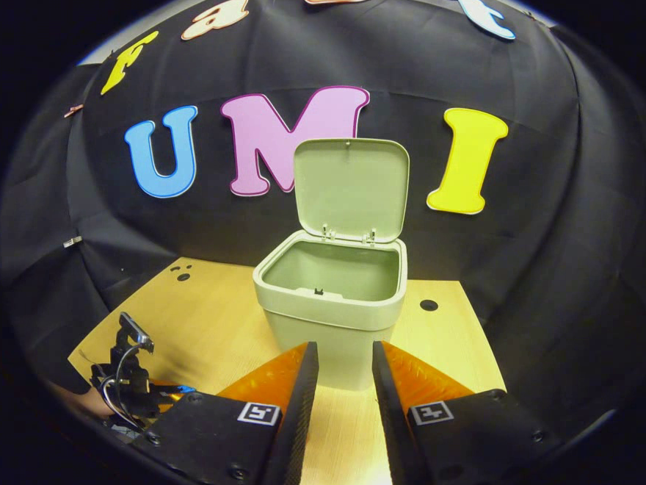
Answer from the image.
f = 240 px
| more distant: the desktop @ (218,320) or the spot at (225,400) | The desktop @ (218,320). |
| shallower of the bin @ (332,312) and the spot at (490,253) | The bin @ (332,312). |
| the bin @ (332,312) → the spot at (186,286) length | 683 millimeters. |
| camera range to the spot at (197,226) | 704 millimeters. |
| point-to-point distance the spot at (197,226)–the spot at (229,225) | 136 millimeters. |
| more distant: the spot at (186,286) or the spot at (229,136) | The spot at (186,286). |
